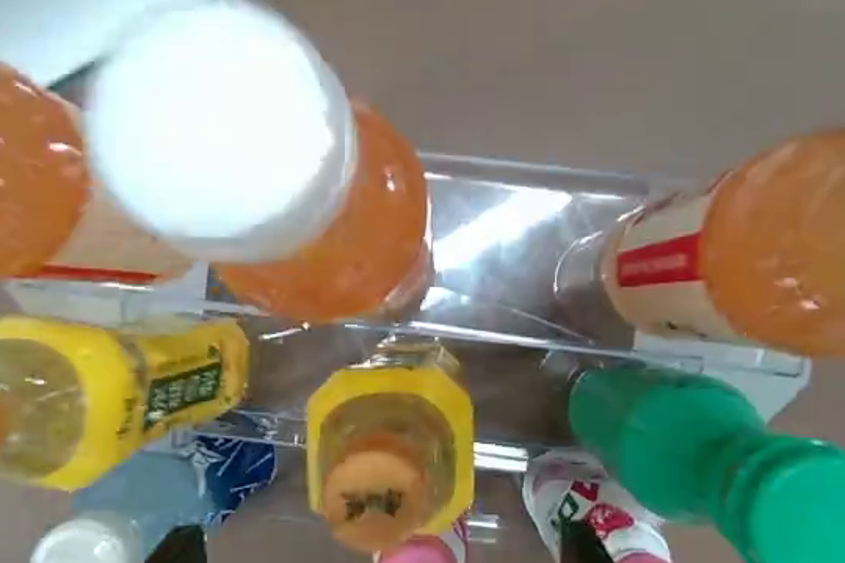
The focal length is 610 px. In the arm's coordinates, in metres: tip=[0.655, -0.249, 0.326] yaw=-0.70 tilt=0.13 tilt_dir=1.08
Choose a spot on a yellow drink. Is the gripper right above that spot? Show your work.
Yellow drink: pixel (384, 460)
Spot straight below the gripper: (391, 518)
Offset right in the image ≈ -0.002 m
Offset up in the image ≈ 0.015 m
Image right, in the arm's axes = (cos(yaw), sin(yaw)) = (cos(-0.70), sin(-0.70)) = (0.765, -0.644)
Image up, in the arm's axes = (-sin(yaw), cos(yaw)) = (0.644, 0.765)
Move = offset right · image right + offset up · image up = -0.002 · (0.765, -0.644) + 0.015 · (0.644, 0.765) = (0.008, 0.013) m
Goal = tip + move = (0.655, -0.249) + (0.008, 0.013) = (0.663, -0.236) m
Distance to move = √(0.008² + 0.013²) = 0.015 m
Lined up (within 0.02 m)? 0.015 < 0.02, so yes
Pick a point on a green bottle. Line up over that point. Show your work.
Green bottle: pixel (736, 469)
Spot straight below the gripper: (391, 518)
Offset right in the image ≈ 0.107 m
Offset up in the image ≈ 0.005 m
Image right, in the arm's axes = (cos(yaw), sin(yaw)) = (cos(-0.70), sin(-0.70)) = (0.765, -0.644)
Image up, in the arm's axes = (-sin(yaw), cos(yaw)) = (0.644, 0.765)
Move = offset right · image right + offset up · image up = 0.107 · (0.765, -0.644) + 0.005 · (0.644, 0.765) = (0.085, -0.065) m
Goal = tip + move = (0.655, -0.249) + (0.085, -0.065) = (0.740, -0.314) m
Distance to move = √(0.085² + (-0.065)²) = 0.107 m
Lined up before the move (within 0.02 m)? 0.107 ≥ 0.02, so no
